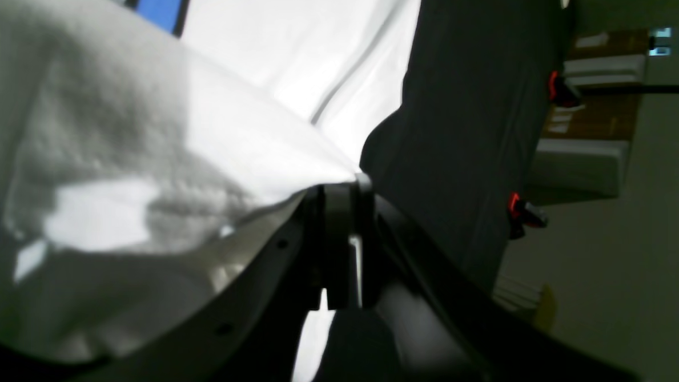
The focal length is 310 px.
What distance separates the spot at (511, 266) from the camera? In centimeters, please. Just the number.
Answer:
169
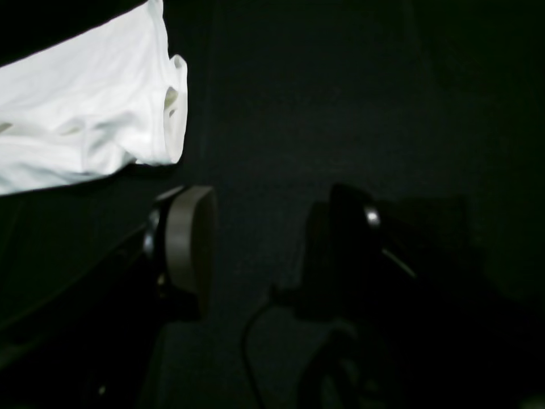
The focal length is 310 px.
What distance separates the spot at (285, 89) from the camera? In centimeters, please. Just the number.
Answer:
29
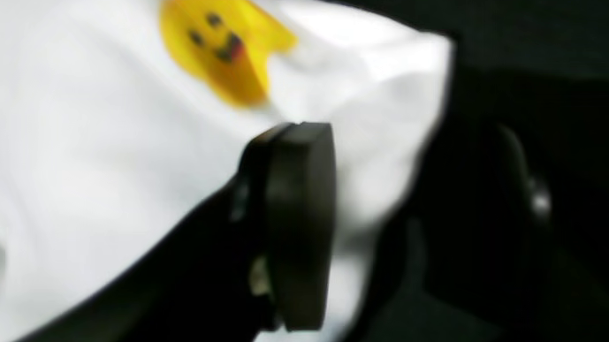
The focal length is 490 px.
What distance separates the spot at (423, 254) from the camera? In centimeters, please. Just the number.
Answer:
13
